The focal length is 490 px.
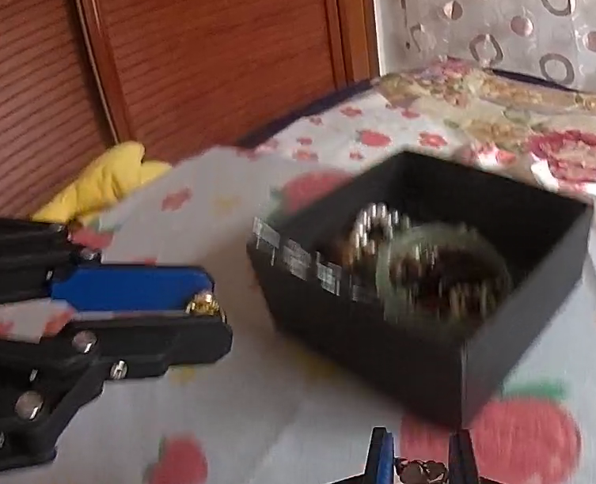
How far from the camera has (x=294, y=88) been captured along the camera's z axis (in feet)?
4.19

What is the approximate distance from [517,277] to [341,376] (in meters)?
0.11

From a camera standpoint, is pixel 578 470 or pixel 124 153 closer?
pixel 578 470

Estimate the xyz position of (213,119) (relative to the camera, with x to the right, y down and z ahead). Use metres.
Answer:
(-0.206, -0.286, 1.112)

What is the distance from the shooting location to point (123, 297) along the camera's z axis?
169 mm

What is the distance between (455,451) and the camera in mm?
100

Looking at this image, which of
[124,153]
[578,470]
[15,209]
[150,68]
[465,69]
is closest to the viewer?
[578,470]

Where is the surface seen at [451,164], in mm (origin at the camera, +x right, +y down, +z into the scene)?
(87, -47, 274)

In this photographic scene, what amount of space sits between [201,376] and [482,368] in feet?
0.50

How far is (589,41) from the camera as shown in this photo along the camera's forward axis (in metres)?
1.60

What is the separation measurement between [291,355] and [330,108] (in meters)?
1.00

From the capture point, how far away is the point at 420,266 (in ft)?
0.84

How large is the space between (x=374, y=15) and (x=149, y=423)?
2.35 metres

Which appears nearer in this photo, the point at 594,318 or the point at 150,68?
the point at 594,318

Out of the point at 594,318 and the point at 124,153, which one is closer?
the point at 594,318

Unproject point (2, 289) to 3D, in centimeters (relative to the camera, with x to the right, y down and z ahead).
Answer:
(-11.2, 1.1, 15.8)

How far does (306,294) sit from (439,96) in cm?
115.4

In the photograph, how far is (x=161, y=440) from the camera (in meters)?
0.23

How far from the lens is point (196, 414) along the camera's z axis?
23.4 cm

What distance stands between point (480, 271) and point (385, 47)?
2282 millimetres

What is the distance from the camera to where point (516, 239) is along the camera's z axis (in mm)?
253

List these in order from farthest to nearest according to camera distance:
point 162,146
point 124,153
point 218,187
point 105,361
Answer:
point 162,146 > point 124,153 > point 218,187 > point 105,361

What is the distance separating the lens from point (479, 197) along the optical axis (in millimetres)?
266
